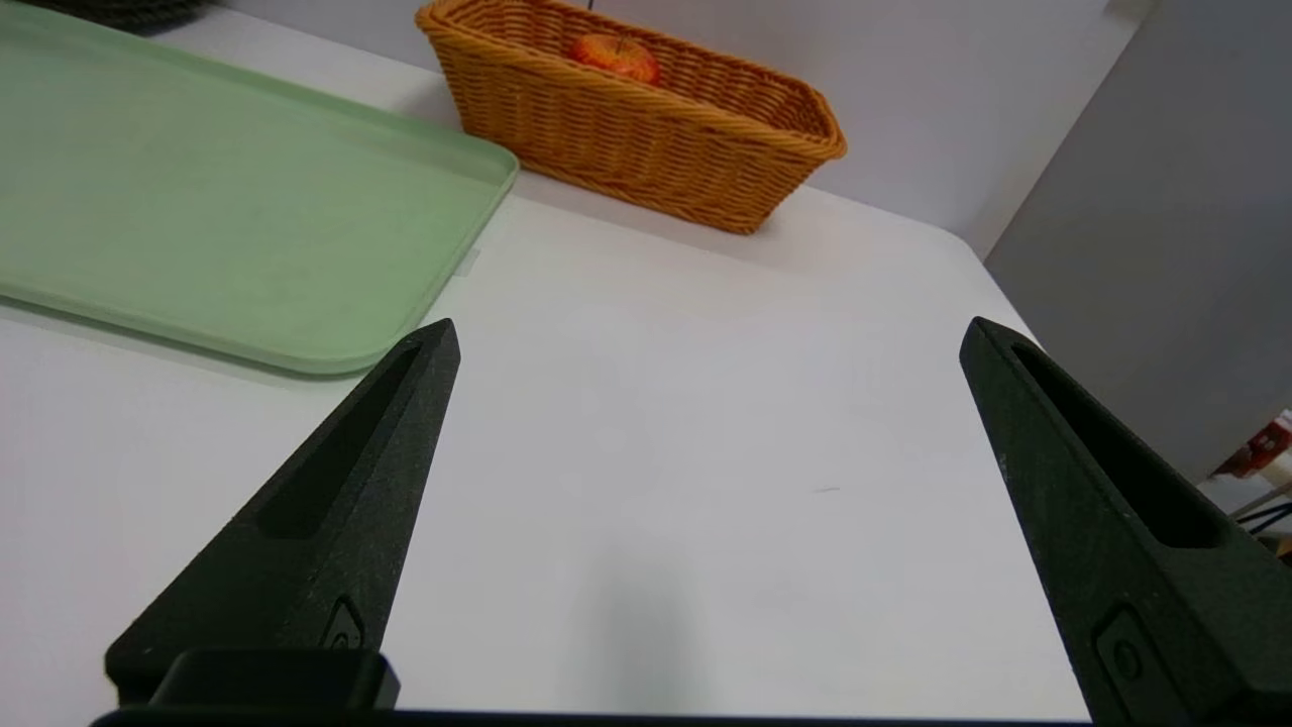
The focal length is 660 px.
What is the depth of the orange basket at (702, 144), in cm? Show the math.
Actual size ≈ 25.5 cm
Edge pixels: (435, 49), (811, 171)
Size in the image = √((811 − 435)² + (171 − 49)²) = 395 px
Depth = focal length × actual size ÷ size in the image = 660 × 25.5 ÷ 395 = 42.6 cm
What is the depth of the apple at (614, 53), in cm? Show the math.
Actual size ≈ 6.5 cm
Edge pixels: (576, 41), (659, 67)
Size in the image = √((659 − 576)² + (67 − 41)²) = 87 px
Depth = focal length × actual size ÷ size in the image = 660 × 6.5 ÷ 87 = 49.3 cm
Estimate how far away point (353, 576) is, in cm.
7.6
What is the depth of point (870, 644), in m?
0.23
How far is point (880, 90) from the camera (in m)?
0.58
